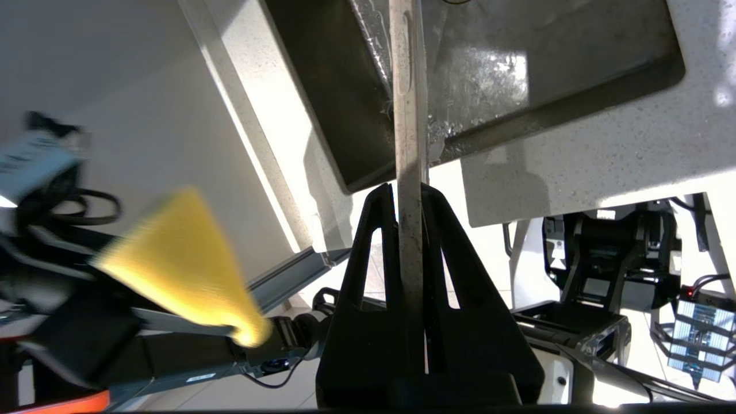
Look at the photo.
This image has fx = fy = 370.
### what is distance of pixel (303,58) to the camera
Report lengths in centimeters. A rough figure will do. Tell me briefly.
From where the picture was taken, pixel (303,58) is about 67cm away.

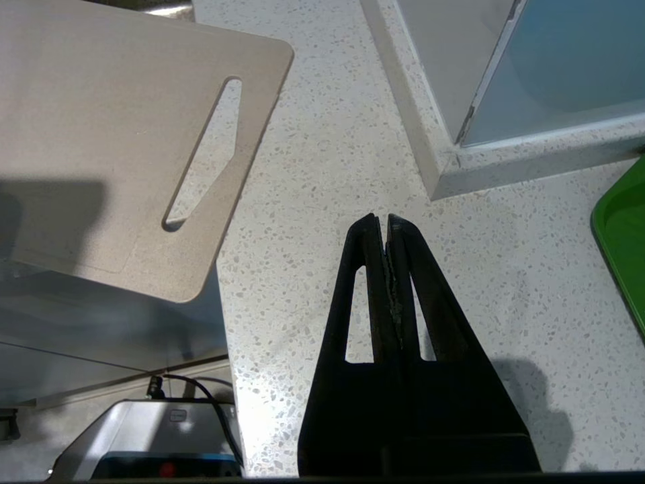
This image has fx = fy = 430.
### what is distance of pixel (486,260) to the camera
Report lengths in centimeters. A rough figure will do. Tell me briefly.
From where the picture was taken, pixel (486,260) is about 30cm away.

